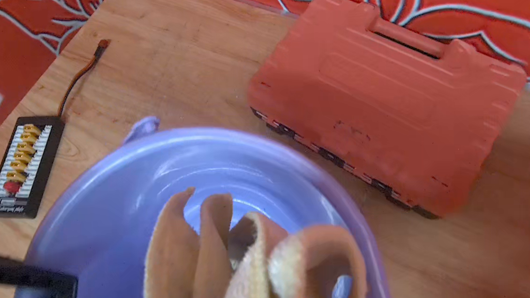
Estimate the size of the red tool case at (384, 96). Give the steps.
Actual span ~ 26.5 cm
Edges: (280, 42), (490, 151)
Span in the image = sqrt((490 - 280)**2 + (151 - 42)**2) = 237 px
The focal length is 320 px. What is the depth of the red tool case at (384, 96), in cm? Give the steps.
Distance = focal length * actual span / span in the image = 320 * 26.5 / 237 = 35.8 cm
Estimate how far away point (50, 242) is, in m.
0.185
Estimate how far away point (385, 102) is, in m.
0.360
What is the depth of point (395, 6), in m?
0.434
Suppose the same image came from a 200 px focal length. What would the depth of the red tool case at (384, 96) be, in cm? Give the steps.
Distance = focal length * actual span / span in the image = 200 * 26.5 / 237 = 22.4 cm
